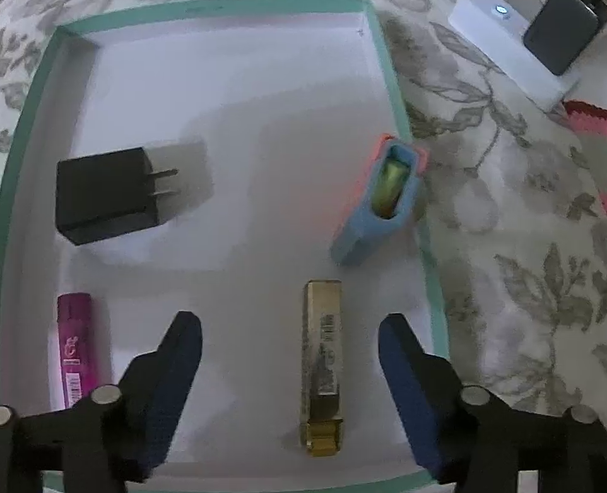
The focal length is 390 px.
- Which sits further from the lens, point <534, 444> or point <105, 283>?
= point <105, 283>
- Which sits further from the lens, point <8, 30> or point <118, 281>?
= point <8, 30>
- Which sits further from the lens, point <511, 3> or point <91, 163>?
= point <511, 3>
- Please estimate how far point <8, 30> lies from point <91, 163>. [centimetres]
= 22.8
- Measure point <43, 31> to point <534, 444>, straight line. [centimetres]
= 39.5
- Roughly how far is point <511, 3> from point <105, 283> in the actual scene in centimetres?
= 51.4
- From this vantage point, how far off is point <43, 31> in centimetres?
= 24.1
